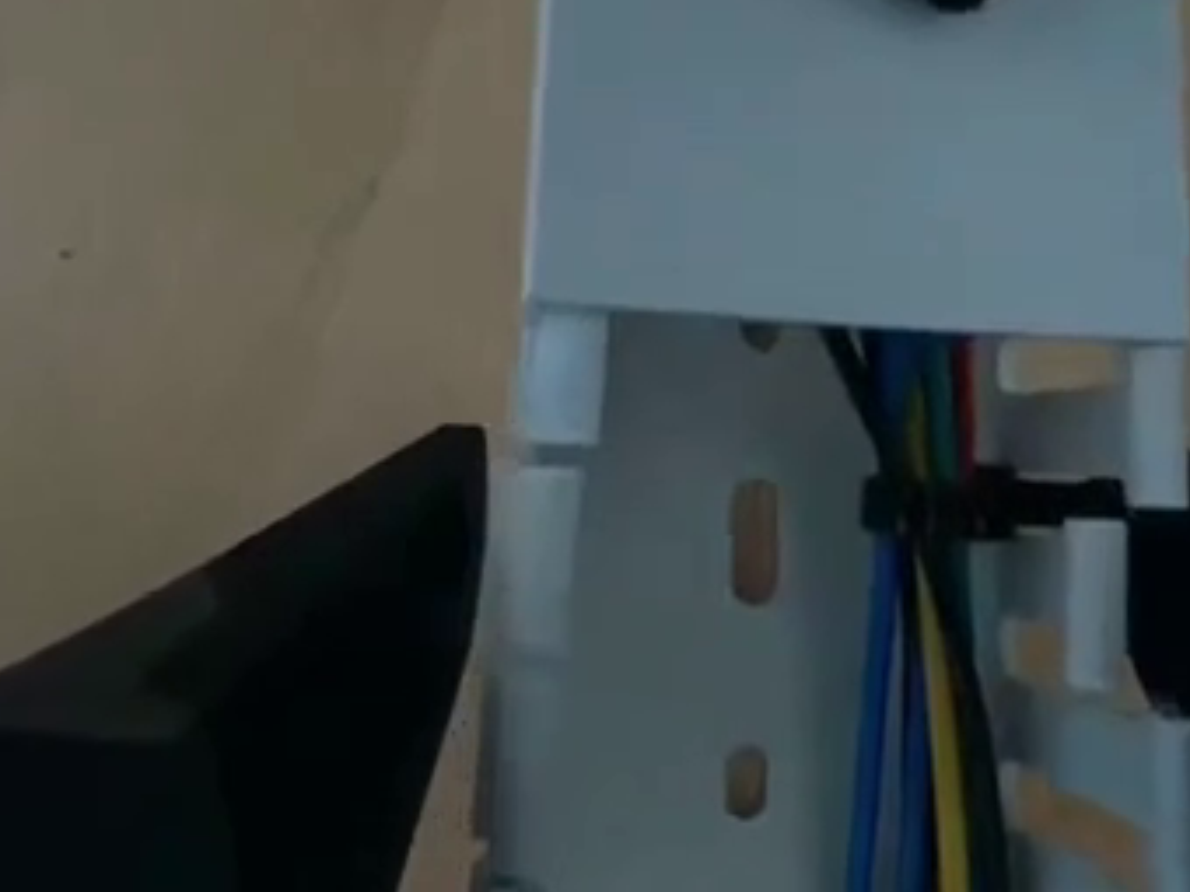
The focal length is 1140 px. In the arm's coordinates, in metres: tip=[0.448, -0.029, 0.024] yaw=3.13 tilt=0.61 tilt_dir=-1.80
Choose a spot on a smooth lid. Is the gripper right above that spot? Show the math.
Smooth lid: pixel (761, 96)
Spot straight below the gripper: (799, 478)
Error right in the picture: about -0.010 m
Error up in the picture: about 0.024 m
Picture right, in the arm's axes = (cos(yaw), sin(yaw)) = (cos(3.13), sin(3.13)) = (-1.000, 0.012)
Picture up, in the arm's axes = (-sin(yaw), cos(yaw)) = (-0.012, -1.000)
Move = error right * picture right + error up * picture up = -0.010 * (-1.000, 0.012) + 0.024 * (-0.012, -1.000) = (0.010, -0.024) m
Goal = tip + move = (0.448, -0.029) + (0.010, -0.024) = (0.458, -0.053) m
Distance to move = sqrt(0.010^2 + (-0.024)^2) = 0.026 m
Lined up (within 0.02 m)? 0.026 >= 0.02, so no
